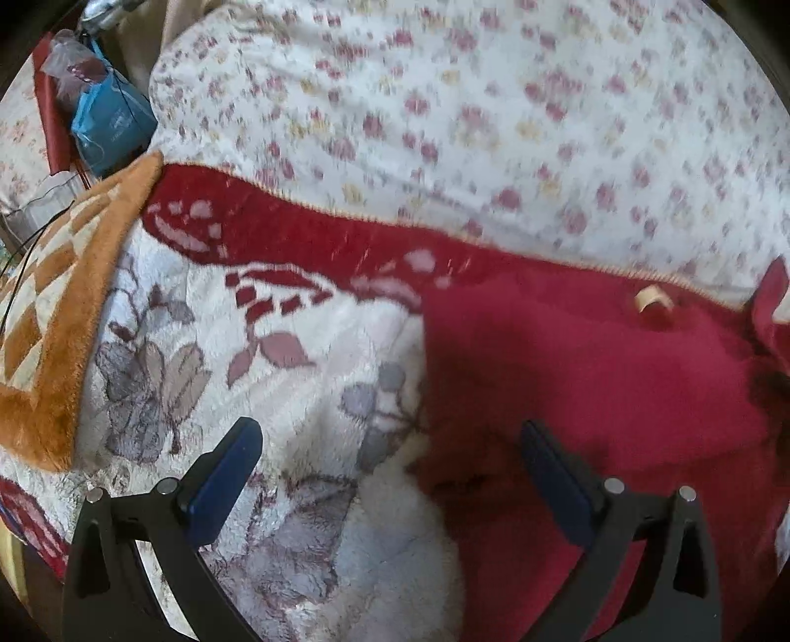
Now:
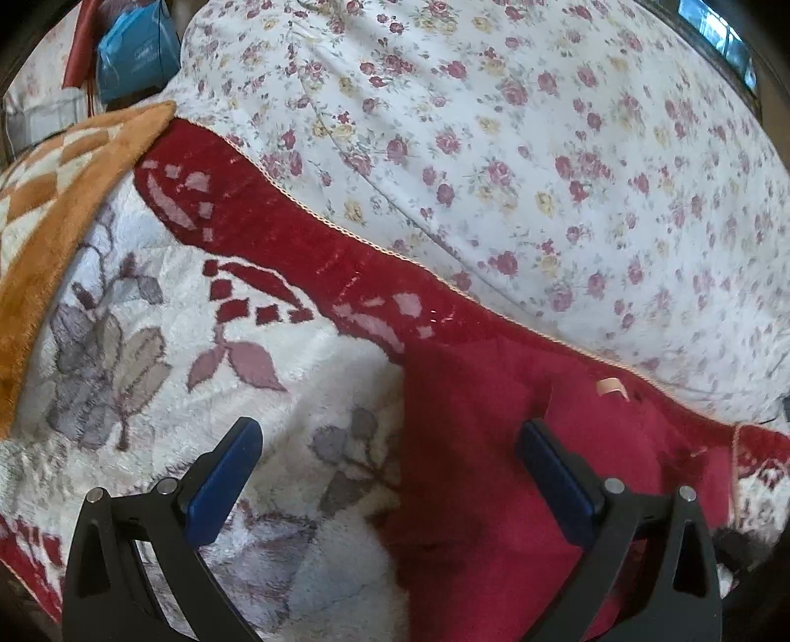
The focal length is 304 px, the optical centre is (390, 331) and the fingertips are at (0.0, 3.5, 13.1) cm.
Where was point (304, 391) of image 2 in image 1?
[331, 360]
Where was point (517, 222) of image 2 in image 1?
[506, 157]
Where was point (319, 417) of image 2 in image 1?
[345, 378]
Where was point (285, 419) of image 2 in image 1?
[317, 389]
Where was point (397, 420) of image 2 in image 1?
[423, 366]
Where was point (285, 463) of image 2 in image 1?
[318, 427]
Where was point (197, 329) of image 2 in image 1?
[230, 334]
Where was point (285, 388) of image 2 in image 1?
[314, 362]
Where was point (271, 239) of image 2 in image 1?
[282, 240]
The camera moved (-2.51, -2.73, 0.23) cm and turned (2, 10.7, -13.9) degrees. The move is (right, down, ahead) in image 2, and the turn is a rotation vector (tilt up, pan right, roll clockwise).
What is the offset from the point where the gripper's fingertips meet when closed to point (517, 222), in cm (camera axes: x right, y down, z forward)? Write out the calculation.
In image 1: (506, 157)
Lens distortion: too large to triangulate
Depth ≈ 28.2 cm
Right of the camera ≈ 13.2 cm
Down from the camera ≈ -11.3 cm
From the fingertips = (right, down, depth) - fingertips = (13.2, -11.3, 28.2) - (0.0, 3.5, 13.1) = (13.2, -14.8, 15.1) cm
Between the fingers? no
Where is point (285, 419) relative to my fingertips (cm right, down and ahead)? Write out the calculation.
In image 1: (317, 389)
Lens distortion: too large to triangulate
Depth ≈ 17.3 cm
Right of the camera ≈ -6.5 cm
Down from the camera ≈ 5.4 cm
From the fingertips = (right, down, depth) - fingertips = (-6.5, 5.4, 17.3) - (0.0, 3.5, 13.1) = (-6.5, 1.9, 4.2) cm
Between the fingers? no
